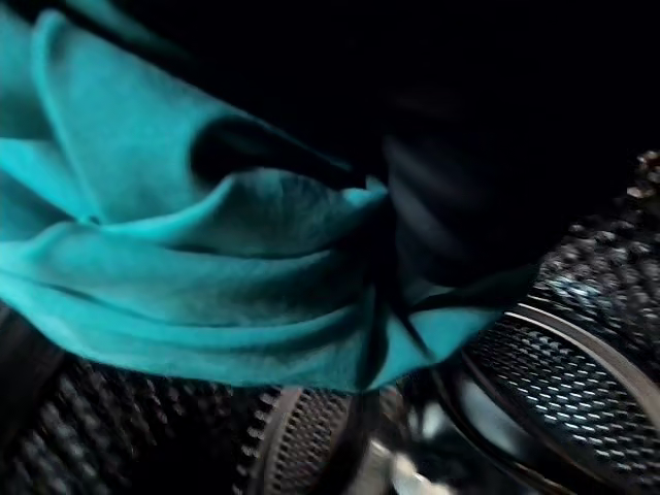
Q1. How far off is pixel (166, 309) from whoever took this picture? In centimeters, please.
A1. Estimated at 7.0 centimeters.

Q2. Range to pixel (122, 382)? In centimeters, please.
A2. It's roughly 24.3 centimeters from the lens.

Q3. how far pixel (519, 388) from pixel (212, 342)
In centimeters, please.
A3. Somewhere around 48.6 centimeters.

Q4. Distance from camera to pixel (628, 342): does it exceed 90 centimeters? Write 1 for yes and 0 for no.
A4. 0

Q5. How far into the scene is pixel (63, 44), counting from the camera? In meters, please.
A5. I'd say 0.055 meters.

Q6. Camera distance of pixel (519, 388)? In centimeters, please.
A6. About 44.3 centimeters.

